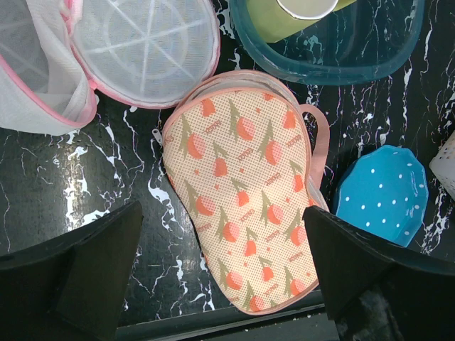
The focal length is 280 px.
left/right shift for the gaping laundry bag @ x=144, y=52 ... 9.5 cm to the left
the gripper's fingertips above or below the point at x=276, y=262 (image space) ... above
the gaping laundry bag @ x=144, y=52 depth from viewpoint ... 31.2 cm
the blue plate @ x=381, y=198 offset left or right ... 25.7 cm to the right
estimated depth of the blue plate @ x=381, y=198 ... 46.1 cm
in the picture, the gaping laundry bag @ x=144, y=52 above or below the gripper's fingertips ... above
